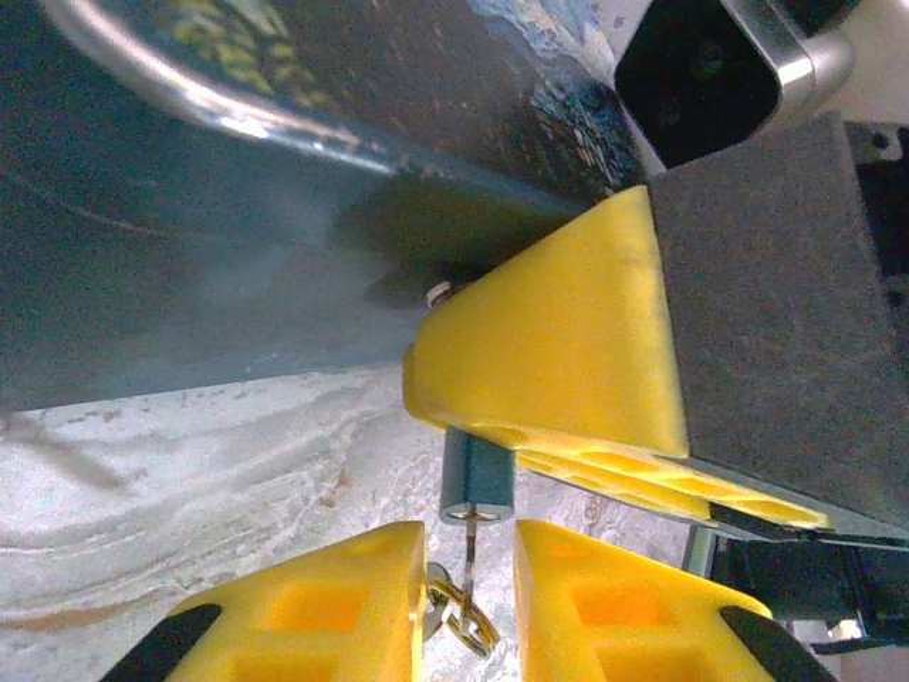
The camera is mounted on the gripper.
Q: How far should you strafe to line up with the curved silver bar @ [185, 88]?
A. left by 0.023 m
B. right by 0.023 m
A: A.
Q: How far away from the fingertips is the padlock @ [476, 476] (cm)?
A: 1.4 cm
